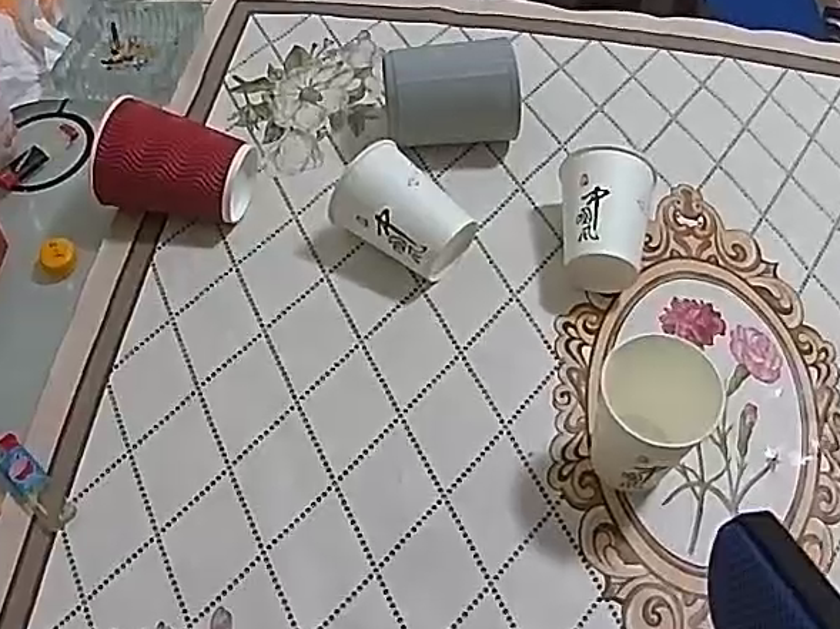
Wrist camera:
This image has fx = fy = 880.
> The grey cup at 445,94 stays where it is. Does the white paper cup at 381,198 need to move up or down in the image to get there?
Up
> Toward which side of the frame must the red ribbed cup at 160,160 be moved to get to the white paper cup at 381,198? Say left or right.
Right
> Hey, can you tell me if the grey cup at 445,94 is narrower than 0.066 m? True or false?
False
> With the gripper camera view in mind, would the white paper cup at 381,198 be wider than 0.1 m? True or false?
False
> To bring the red ribbed cup at 160,160 to the grey cup at 445,94, is the motion to the right or to the left in the image?
Right
